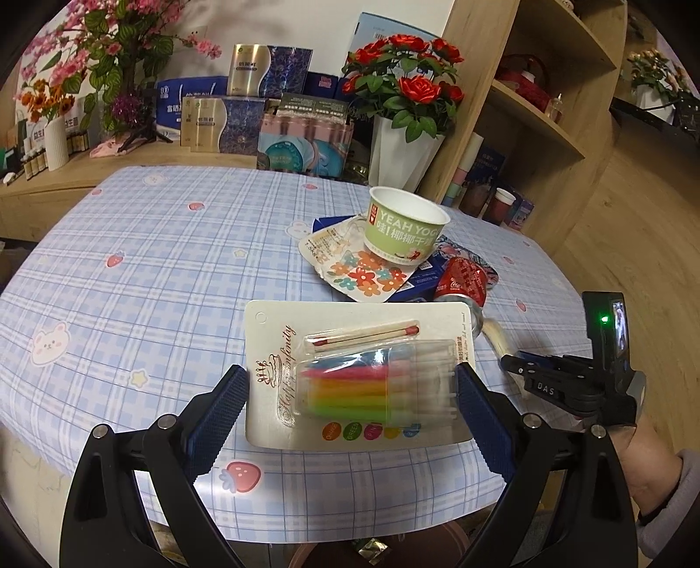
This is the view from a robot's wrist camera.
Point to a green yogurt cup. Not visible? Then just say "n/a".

column 403, row 231

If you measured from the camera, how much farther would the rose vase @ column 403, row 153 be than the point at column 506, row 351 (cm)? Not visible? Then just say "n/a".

25.2 centimetres

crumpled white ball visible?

no

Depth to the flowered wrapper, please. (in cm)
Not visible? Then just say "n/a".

27.3 centimetres

